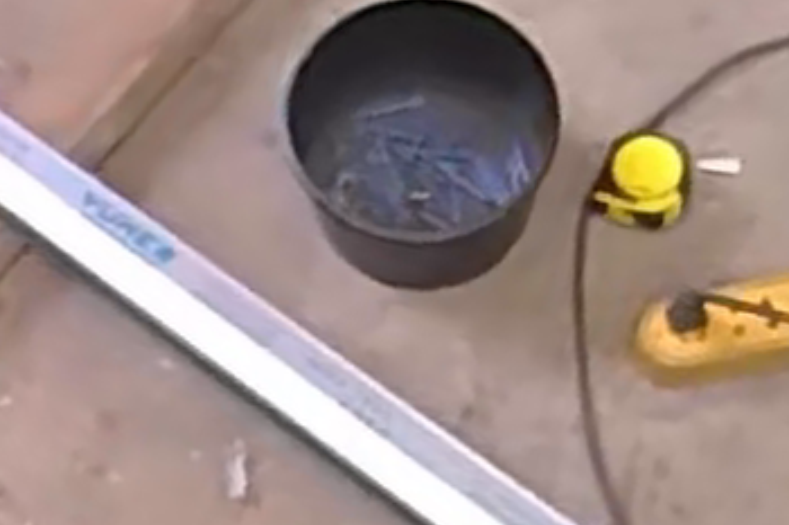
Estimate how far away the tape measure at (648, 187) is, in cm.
118.1
